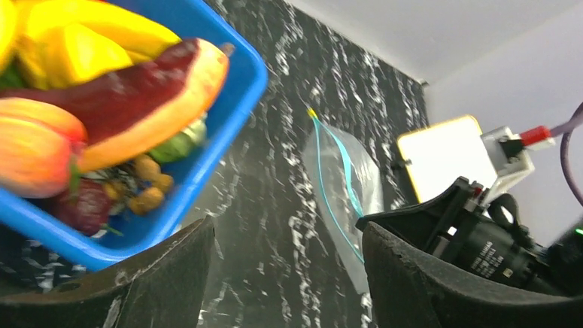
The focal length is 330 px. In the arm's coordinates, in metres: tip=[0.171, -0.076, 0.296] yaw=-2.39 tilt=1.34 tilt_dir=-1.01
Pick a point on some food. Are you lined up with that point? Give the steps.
Food: at (31, 135)
Where the gripper would land, going straight down: (125, 278)
Offset right in the image ~ -0.110 m
Offset up in the image ~ 0.077 m
Image right, in the arm's axes = (cos(yaw), sin(yaw)) = (cos(-2.39), sin(-2.39)) = (-0.731, -0.683)
Image up, in the arm's axes = (-sin(yaw), cos(yaw)) = (0.683, -0.731)
Move = offset right * image right + offset up * image up = -0.110 * (-0.731, -0.683) + 0.077 * (0.683, -0.731) = (0.133, 0.019) m
New position = tip + move = (0.171, -0.076) + (0.133, 0.019) = (0.304, -0.057) m
Length of the move = sqrt(0.133**2 + 0.019**2) = 0.134 m
Lined up (within 0.02 m)? 0.134 >= 0.02, so no
